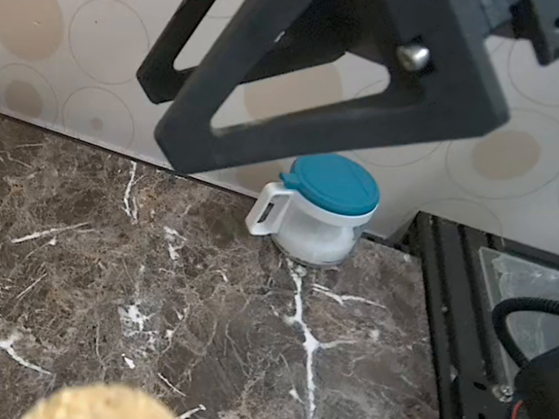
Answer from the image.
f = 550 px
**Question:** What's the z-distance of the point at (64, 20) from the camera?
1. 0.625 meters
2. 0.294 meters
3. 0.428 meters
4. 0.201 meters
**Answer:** 1. 0.625 meters

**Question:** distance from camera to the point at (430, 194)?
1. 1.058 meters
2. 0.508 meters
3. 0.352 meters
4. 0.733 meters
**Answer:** 4. 0.733 meters

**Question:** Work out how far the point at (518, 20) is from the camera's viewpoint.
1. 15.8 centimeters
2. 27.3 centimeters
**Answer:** 1. 15.8 centimeters

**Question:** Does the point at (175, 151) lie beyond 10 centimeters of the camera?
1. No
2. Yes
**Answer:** 2. Yes

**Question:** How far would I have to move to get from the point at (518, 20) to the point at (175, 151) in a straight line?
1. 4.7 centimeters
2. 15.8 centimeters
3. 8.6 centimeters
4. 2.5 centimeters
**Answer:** 3. 8.6 centimeters

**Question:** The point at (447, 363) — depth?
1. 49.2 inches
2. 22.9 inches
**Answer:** 2. 22.9 inches

